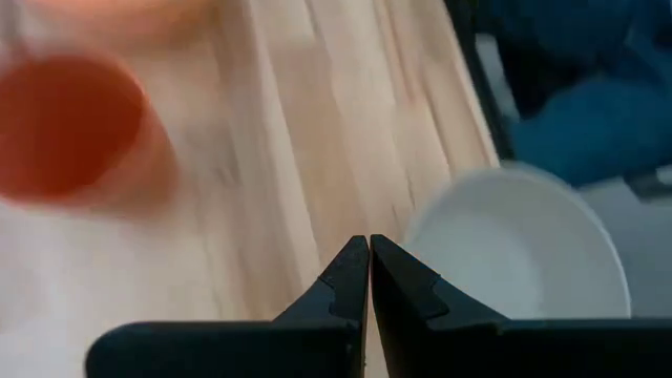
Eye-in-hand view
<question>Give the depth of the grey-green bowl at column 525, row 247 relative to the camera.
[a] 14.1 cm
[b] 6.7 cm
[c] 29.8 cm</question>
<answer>[c] 29.8 cm</answer>
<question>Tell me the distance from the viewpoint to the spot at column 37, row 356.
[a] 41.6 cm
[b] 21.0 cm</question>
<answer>[b] 21.0 cm</answer>
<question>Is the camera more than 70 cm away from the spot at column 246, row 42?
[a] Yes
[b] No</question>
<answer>[b] No</answer>
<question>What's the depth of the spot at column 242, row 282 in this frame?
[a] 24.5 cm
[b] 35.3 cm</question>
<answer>[a] 24.5 cm</answer>
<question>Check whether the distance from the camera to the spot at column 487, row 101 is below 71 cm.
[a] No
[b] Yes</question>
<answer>[b] Yes</answer>
